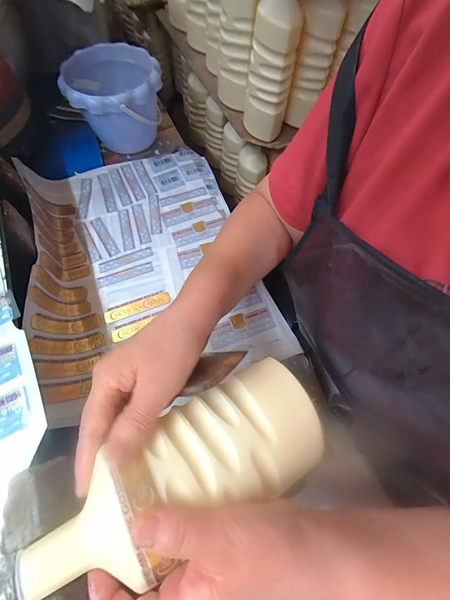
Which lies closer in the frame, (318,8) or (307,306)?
(307,306)

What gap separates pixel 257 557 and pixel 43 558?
0.128 m

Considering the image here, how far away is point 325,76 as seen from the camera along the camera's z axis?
472 mm

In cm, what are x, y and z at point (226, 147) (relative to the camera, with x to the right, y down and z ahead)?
(0.4, -41.0, 71.9)

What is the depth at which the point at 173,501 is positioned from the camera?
171 millimetres

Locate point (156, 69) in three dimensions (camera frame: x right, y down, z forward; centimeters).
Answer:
(-10.8, -36.1, 41.9)

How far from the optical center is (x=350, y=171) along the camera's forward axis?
0.689 ft

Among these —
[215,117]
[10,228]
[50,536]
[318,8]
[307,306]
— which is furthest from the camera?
[215,117]

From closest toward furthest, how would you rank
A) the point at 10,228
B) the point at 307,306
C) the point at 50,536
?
the point at 50,536, the point at 307,306, the point at 10,228

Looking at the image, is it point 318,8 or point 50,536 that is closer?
point 50,536

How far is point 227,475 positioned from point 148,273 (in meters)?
0.298

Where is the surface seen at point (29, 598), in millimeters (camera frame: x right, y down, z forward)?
(-112, 170, 153)

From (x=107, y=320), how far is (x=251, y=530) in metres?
0.302

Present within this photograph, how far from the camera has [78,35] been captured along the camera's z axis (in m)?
0.517

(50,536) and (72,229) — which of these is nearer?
(50,536)

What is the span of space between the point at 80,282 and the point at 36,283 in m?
0.066

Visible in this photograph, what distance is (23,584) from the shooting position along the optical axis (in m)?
0.154

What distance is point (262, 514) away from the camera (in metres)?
0.177

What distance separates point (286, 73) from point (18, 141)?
0.444m

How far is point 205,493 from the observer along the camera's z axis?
180mm

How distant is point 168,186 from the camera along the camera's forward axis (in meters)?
0.482

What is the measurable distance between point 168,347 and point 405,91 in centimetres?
22.8

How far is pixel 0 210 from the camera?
29.9 centimetres
